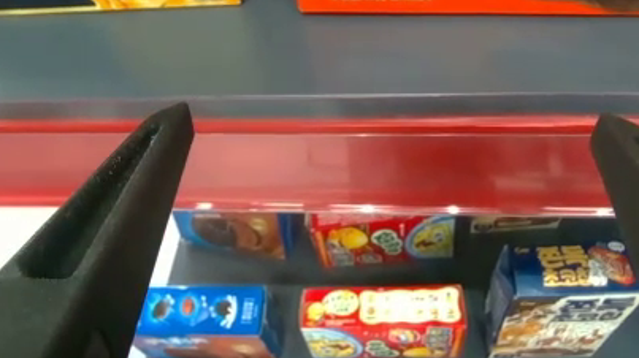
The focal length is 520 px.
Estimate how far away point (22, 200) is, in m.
0.23
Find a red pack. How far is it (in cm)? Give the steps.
Position in the image: (362, 322)
Opposite edges: (302, 324), (465, 321)
Apparent size = √((465 − 302)² + (324 − 321)²) = 163 px
Actual size ≈ 14.7 cm
Depth = focal length × actual size ÷ apparent size = 520 × 14.7 ÷ 163 = 46.9 cm
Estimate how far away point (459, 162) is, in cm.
20.1
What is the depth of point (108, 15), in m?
0.24
